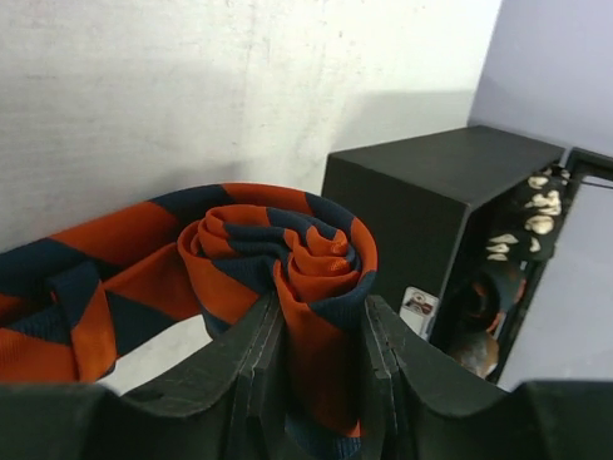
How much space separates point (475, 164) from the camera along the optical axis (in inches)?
11.29

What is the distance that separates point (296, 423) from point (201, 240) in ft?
0.192

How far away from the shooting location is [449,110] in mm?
365

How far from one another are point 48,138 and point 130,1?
4.4 cm

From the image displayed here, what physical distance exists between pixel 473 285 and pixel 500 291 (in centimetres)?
2.2

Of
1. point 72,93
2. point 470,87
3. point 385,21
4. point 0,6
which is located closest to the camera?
point 0,6

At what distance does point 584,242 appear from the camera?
43.5 centimetres

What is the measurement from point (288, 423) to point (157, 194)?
90 mm

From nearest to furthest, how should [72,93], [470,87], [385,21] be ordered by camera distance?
[72,93]
[385,21]
[470,87]

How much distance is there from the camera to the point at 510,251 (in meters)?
0.380

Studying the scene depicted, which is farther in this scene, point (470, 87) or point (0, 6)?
point (470, 87)

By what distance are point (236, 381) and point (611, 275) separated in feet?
1.491

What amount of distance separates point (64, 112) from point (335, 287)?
0.285ft

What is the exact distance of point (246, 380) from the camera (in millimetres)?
81

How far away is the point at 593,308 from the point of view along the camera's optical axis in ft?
1.474

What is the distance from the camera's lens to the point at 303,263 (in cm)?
13.1

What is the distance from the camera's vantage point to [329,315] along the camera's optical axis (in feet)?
0.377

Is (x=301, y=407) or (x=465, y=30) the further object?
(x=465, y=30)

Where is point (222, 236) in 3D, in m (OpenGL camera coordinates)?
(-0.025, -0.002, -0.148)

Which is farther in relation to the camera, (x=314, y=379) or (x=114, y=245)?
(x=114, y=245)

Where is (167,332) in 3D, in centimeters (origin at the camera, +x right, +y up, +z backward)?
(-5.7, -4.2, -20.2)

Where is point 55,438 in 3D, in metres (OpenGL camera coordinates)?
(-0.016, -0.013, -0.031)

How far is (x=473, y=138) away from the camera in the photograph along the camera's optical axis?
0.368 metres
